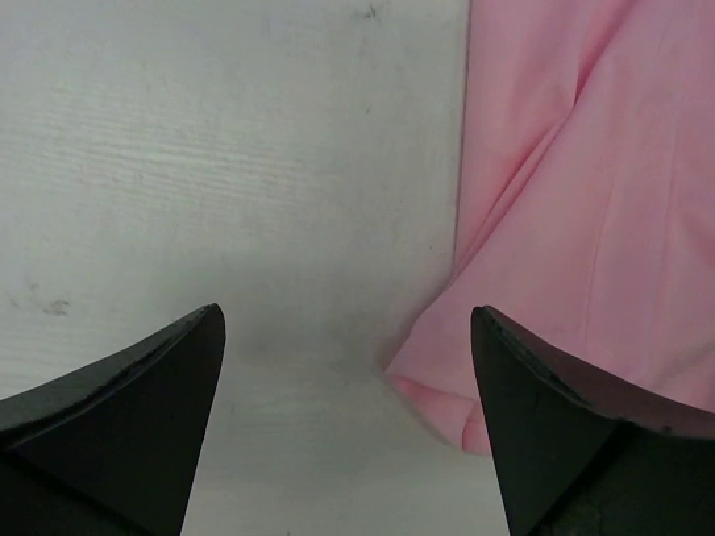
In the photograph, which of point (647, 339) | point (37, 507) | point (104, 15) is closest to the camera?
point (37, 507)

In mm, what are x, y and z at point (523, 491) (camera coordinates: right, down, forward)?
(33, 44, 102)

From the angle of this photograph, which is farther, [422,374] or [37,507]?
[422,374]

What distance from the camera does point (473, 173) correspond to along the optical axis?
25.2cm

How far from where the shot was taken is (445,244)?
252mm

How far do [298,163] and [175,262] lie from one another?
2.68 inches

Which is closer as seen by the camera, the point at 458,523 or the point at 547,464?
the point at 547,464

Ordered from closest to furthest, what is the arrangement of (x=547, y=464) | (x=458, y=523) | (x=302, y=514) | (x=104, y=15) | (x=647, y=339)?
(x=547, y=464) < (x=104, y=15) < (x=302, y=514) < (x=458, y=523) < (x=647, y=339)

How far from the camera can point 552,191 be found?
26.3 centimetres

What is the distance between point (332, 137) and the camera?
0.235m

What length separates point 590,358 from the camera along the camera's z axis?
10.87 inches

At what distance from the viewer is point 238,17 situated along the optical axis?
22.1 cm

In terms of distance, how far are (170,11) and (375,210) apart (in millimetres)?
122

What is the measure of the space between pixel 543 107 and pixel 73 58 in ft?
0.706

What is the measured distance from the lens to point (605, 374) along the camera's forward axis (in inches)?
3.65

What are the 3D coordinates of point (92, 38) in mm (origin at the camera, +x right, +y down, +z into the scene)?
(-107, -93, 207)

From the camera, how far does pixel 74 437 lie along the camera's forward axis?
75mm

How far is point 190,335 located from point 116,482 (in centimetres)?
4.0

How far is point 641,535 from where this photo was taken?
62mm

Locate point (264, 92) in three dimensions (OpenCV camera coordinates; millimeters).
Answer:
(-41, -77, 226)

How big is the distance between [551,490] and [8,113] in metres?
0.227

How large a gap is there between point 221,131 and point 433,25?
0.369 ft
